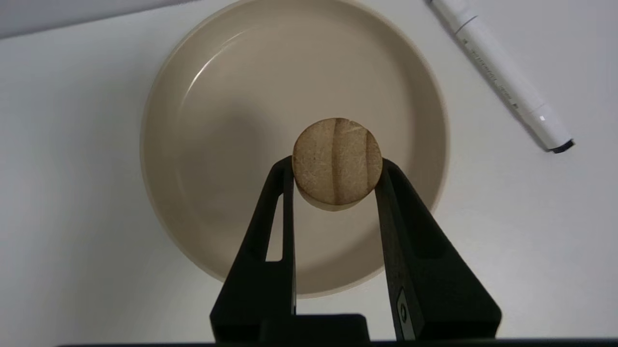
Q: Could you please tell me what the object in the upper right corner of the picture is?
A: A white marker pen
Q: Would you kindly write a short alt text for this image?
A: A robotic gripper holds a round wooden piece over a beige dish on a pale surface.
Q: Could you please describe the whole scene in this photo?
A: A black two-fingered gripper is holding a round piece of wood above a beige, round dish. The dish rests on a pale, plain surface. A white marker with a black tip lies off to one side.
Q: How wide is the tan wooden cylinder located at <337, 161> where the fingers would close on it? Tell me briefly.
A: The tan wooden cylinder located at <337, 161> is approximately 3.1cm in width.
